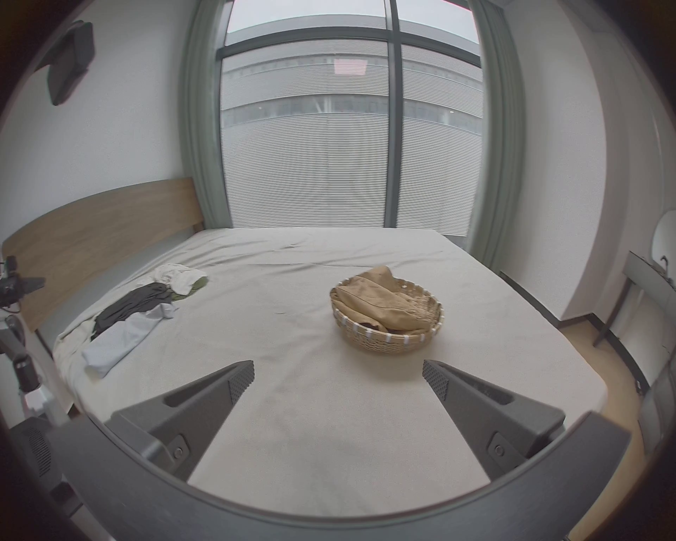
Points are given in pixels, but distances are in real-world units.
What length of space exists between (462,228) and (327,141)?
4.260 feet

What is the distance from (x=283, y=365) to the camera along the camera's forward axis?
35.1 cm

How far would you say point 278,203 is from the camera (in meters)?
1.413

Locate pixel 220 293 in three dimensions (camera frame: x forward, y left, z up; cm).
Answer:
(58.2, 41.7, -7.8)

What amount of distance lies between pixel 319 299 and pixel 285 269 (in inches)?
9.62

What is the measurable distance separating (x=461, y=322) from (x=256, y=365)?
1.768 feet

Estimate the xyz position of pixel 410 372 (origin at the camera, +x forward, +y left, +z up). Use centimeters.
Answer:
(32.6, -14.7, -20.4)

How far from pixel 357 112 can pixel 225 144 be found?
1108 millimetres

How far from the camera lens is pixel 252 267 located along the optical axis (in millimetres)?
749

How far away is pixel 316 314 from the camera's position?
19.42 inches

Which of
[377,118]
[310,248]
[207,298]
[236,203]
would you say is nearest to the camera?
[207,298]

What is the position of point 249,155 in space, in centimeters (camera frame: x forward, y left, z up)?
(124.3, 71.8, 93.7)

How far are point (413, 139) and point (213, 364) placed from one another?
64.15 inches

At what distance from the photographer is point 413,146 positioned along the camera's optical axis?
3.671 ft

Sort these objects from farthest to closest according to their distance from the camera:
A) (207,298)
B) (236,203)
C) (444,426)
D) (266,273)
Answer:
1. (236,203)
2. (266,273)
3. (207,298)
4. (444,426)

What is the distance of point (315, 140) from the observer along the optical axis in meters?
1.204

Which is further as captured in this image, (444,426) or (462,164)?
(462,164)

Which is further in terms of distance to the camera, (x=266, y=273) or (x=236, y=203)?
(x=236, y=203)

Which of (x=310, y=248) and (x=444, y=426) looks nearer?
(x=444, y=426)

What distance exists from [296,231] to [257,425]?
1.150m

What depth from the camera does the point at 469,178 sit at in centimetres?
116.8

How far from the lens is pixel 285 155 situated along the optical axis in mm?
1253

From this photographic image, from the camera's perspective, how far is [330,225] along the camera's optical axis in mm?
1484
